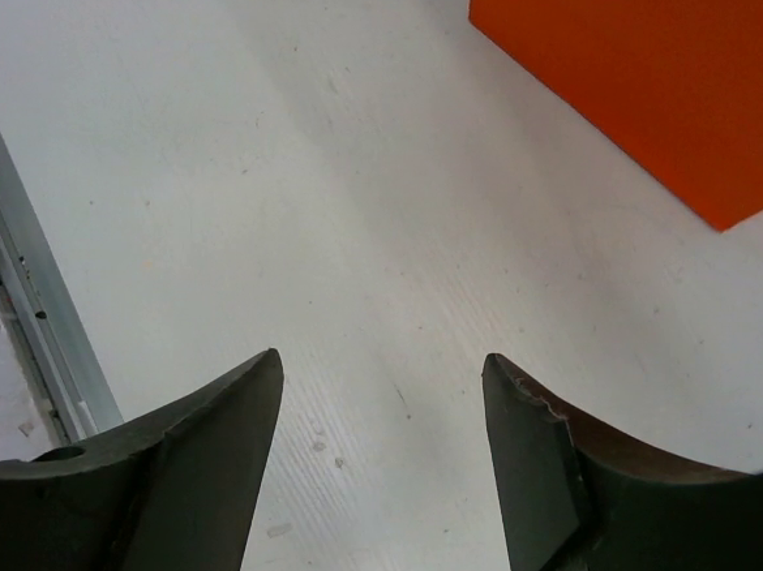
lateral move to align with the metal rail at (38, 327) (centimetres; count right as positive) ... -23
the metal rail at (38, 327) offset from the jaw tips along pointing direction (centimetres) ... 11
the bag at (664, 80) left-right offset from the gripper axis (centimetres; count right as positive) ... 14
